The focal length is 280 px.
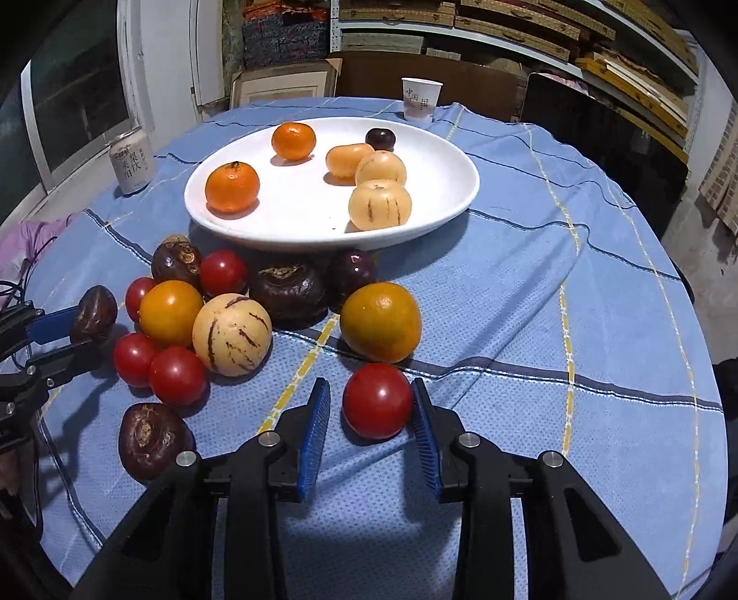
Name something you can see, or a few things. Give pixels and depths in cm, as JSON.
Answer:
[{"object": "tomato", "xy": [377, 399], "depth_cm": 10.2}, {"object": "plate", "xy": [438, 169], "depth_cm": 24.6}]

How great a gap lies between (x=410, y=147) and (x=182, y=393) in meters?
0.308

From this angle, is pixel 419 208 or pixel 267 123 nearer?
pixel 419 208

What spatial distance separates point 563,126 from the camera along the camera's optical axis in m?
0.804

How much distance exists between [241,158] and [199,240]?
0.124 meters

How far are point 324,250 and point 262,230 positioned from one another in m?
0.072

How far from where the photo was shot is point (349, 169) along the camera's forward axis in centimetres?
22.0

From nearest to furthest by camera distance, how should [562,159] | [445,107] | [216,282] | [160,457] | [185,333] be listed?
[160,457], [185,333], [216,282], [562,159], [445,107]

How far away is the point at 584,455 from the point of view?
0.105 metres

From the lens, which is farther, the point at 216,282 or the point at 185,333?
the point at 216,282

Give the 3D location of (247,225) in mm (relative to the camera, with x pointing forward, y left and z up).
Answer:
(194, 94, 68)

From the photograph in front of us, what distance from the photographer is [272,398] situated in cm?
12.6

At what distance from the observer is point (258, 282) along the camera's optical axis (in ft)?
0.479

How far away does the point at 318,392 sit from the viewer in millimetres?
108

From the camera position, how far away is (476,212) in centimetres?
23.2

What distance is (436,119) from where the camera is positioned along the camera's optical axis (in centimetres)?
44.9

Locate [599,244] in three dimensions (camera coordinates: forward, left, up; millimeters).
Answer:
(218, -239, 73)

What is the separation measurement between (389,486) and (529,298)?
14.0 centimetres
